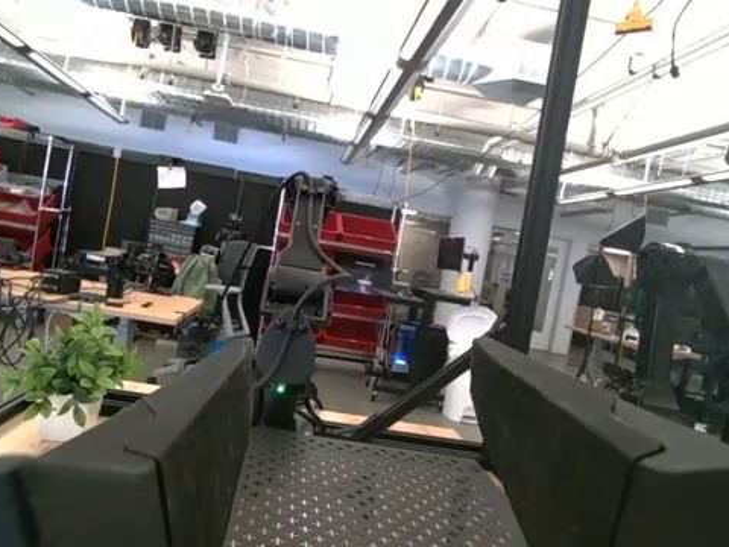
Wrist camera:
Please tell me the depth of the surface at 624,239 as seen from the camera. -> 4.93 m
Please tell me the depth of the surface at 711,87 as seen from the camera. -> 3.65 m
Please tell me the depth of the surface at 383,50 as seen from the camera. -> 3.73 m
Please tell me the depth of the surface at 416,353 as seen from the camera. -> 4.07 m
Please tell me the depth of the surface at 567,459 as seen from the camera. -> 0.07 m
